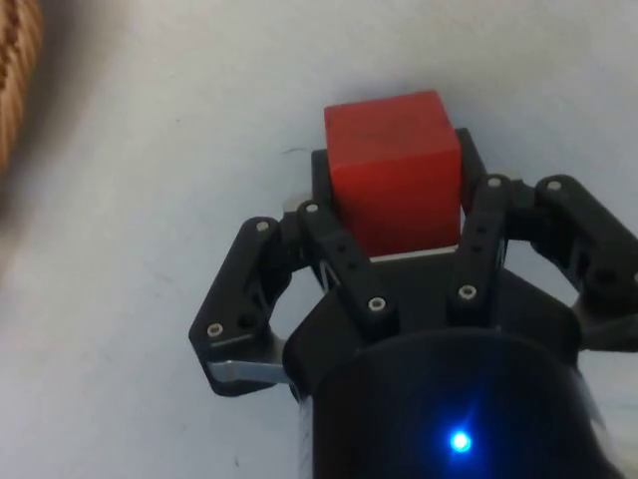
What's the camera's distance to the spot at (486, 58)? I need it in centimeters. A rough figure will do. 29 centimeters.
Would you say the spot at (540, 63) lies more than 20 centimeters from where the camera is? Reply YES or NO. YES.
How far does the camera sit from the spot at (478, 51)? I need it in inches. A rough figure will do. 11 inches.
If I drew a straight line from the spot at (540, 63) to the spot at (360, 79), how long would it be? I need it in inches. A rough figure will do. 3 inches.
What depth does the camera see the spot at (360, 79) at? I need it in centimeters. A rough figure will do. 30 centimeters.
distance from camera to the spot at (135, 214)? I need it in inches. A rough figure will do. 14 inches.
